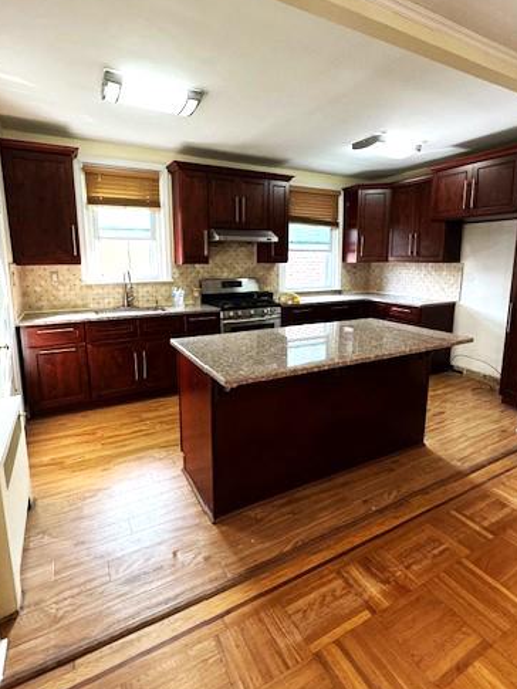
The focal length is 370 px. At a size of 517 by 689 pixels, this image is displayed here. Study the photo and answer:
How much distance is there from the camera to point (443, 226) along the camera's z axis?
4.30 meters

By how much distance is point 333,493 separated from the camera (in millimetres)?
2393

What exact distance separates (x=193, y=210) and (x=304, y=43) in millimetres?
2289

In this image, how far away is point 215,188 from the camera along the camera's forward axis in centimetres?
406

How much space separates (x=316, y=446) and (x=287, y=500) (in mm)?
368

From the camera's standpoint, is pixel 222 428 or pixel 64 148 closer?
pixel 222 428

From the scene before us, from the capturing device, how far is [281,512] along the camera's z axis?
224 centimetres

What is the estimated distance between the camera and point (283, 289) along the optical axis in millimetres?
5144

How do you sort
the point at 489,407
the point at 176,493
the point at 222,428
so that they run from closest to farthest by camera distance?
the point at 222,428
the point at 176,493
the point at 489,407

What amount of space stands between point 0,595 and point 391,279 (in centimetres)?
532

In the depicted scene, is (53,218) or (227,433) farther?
(53,218)

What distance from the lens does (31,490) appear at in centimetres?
245

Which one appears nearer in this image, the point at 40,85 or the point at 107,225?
the point at 40,85

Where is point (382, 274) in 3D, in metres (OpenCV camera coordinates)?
(1.92, -1.09, 5.60)

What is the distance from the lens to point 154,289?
14.2 feet

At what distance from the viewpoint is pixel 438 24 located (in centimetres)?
169

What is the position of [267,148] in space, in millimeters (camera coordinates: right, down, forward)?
(104, -2202, 3977)

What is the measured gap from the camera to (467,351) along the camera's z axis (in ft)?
15.0

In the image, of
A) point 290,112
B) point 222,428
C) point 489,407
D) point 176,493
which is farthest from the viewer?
point 489,407

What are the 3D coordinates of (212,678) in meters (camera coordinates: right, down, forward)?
(-0.16, 1.19, 1.41)

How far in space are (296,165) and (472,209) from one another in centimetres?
219

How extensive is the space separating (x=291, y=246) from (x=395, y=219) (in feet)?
4.68

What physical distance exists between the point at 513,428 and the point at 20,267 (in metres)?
4.85
